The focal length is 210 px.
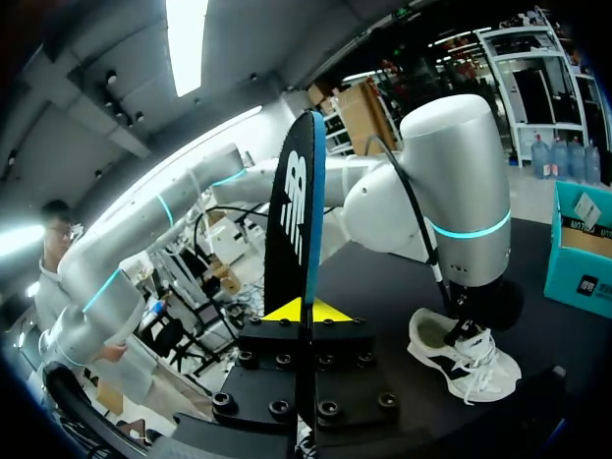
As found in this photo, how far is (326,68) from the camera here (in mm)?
3598

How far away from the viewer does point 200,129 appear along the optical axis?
152.25 inches

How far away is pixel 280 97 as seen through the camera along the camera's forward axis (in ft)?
14.482

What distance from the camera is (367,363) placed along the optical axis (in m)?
0.067

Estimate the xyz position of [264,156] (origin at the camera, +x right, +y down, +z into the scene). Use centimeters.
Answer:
(-94.9, -166.2, 450.2)

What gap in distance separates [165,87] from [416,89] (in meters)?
4.610

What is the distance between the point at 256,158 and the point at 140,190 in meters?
2.856

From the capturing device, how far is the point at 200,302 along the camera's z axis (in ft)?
6.097

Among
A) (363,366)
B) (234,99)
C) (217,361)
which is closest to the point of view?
(363,366)

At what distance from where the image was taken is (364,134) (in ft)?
10.593

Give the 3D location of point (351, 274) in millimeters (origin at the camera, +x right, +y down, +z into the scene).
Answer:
(161, 162, 718)

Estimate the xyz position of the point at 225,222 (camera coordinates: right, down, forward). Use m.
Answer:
(-1.576, -0.129, 3.857)

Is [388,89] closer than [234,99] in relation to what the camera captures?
Yes

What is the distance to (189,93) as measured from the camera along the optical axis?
9.839ft

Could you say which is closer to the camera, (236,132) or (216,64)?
(216,64)

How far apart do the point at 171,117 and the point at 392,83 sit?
4451mm

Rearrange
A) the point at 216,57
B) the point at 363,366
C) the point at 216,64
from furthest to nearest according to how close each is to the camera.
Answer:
the point at 216,64, the point at 216,57, the point at 363,366

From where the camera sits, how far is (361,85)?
2694mm

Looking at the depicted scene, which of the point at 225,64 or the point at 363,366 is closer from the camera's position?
the point at 363,366

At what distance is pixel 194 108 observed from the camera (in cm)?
366.8

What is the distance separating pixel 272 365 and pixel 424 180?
0.181m

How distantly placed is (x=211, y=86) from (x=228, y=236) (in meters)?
3.185

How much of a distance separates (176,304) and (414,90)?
16.663 feet
